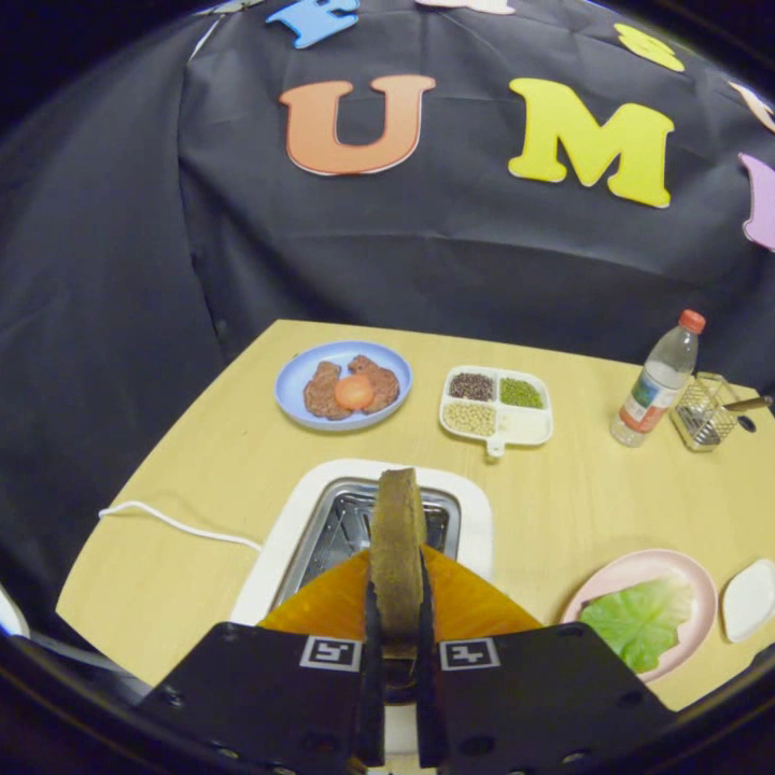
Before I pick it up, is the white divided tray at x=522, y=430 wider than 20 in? no
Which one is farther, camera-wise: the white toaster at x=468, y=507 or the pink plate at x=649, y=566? the pink plate
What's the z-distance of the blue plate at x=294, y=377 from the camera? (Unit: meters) ~0.521 m
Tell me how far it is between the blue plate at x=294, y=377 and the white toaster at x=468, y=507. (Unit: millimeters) ~413 mm
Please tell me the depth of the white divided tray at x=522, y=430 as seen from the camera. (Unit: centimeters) ~45.1 cm
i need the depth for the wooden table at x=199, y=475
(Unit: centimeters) ~37.5 cm
